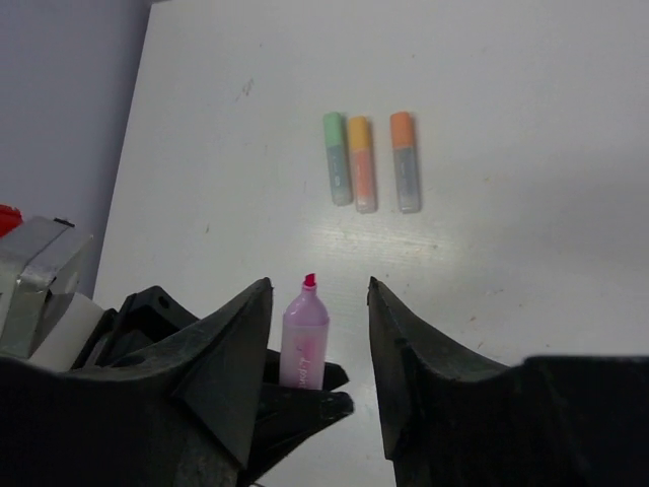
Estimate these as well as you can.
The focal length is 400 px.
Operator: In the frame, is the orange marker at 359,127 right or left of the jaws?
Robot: Right
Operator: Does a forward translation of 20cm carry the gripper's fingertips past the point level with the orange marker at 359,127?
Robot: Nope
